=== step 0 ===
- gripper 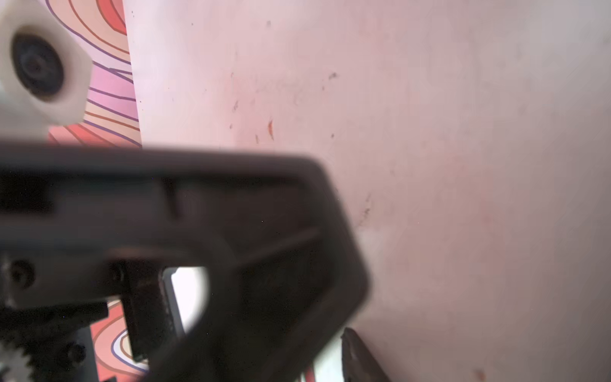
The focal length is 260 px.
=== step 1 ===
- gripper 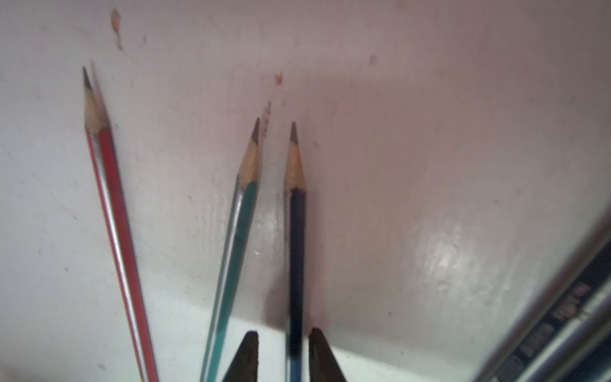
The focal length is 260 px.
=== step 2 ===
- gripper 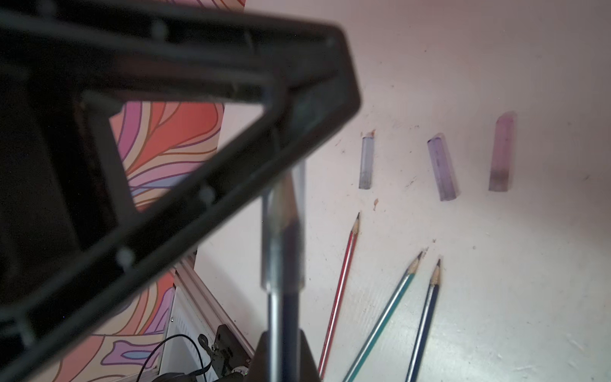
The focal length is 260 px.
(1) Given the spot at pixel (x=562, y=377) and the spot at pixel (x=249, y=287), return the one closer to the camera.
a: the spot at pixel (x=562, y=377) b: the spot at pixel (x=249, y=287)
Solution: a: the spot at pixel (x=562, y=377)
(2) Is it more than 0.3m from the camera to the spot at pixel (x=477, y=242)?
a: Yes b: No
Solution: b: No
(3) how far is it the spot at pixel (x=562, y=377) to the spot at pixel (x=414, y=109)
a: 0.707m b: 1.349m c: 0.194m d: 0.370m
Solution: c: 0.194m
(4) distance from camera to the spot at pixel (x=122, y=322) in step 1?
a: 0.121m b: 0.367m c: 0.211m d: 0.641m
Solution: a: 0.121m
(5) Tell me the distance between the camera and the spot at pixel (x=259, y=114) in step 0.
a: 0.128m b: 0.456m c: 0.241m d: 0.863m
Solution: a: 0.128m
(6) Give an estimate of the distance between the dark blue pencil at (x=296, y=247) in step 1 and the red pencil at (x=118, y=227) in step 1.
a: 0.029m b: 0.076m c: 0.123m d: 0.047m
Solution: b: 0.076m
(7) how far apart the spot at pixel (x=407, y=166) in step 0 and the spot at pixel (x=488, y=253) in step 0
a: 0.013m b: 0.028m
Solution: b: 0.028m
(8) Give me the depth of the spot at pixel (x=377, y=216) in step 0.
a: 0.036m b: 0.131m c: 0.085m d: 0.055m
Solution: c: 0.085m
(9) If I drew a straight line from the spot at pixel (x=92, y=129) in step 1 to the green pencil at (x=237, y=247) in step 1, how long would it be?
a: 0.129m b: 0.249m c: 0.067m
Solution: c: 0.067m
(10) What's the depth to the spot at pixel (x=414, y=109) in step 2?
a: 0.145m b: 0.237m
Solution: b: 0.237m
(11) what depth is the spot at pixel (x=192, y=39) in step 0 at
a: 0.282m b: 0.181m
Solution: b: 0.181m
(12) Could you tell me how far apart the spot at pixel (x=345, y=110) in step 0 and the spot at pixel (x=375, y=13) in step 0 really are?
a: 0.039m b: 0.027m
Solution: b: 0.027m
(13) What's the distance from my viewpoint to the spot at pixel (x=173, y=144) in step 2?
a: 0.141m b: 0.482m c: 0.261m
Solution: b: 0.482m
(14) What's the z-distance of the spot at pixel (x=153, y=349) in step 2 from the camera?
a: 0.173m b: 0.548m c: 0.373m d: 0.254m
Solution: b: 0.548m
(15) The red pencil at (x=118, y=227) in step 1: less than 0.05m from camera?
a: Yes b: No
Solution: b: No
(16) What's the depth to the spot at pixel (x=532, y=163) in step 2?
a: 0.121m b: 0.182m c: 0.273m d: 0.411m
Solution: b: 0.182m
